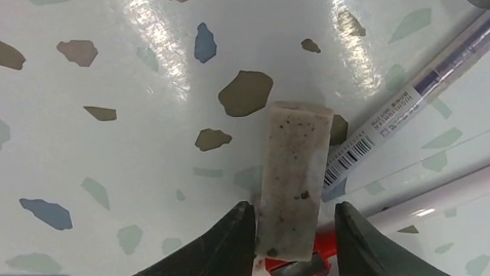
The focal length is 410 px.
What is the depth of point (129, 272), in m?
0.169
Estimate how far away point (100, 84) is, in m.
0.126
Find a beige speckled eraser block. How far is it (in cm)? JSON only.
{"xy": [299, 126], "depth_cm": 12.8}
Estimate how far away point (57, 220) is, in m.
0.152
